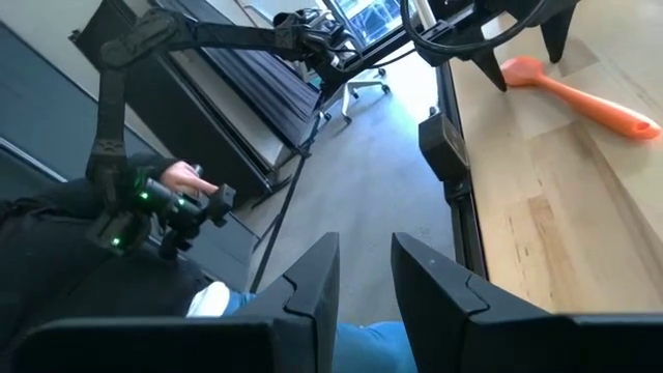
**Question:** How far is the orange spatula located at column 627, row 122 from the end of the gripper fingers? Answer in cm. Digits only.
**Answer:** 24.7

